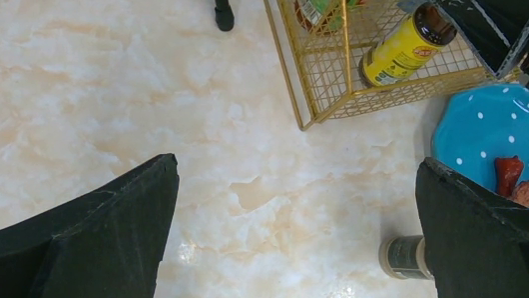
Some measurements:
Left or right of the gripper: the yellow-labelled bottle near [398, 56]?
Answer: Hmm, right.
